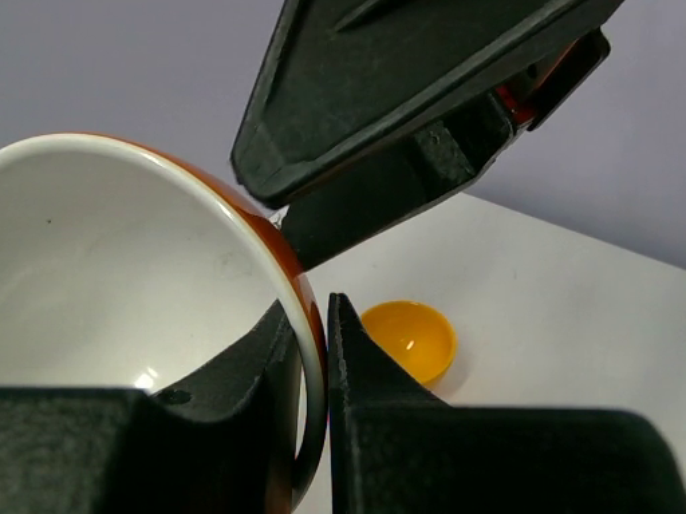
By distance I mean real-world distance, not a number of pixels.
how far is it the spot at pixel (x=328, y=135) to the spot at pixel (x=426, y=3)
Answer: Approximately 31 mm
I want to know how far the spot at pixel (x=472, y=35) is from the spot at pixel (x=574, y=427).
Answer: Approximately 80 mm
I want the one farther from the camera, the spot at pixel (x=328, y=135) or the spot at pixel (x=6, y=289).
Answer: The spot at pixel (x=6, y=289)
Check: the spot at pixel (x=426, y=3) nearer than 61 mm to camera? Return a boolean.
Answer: False
